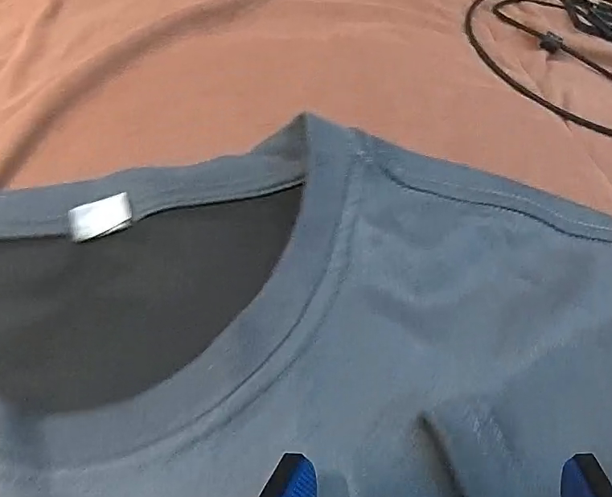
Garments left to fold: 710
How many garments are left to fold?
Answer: There are 710 garments left to fold.
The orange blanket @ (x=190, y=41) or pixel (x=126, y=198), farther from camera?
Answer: the orange blanket @ (x=190, y=41)
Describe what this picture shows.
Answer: A grey-blue T-shirt lies spread on an orange cloth surface, with a black cable at the top right and two blue-and-black gripper tips at the bottom edge.
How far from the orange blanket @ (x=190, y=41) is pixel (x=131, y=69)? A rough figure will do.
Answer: 4 centimetres
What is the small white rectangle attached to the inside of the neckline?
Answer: It is a clothing label.
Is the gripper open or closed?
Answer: The gripper is open.
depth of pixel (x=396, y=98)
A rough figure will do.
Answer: 24 centimetres
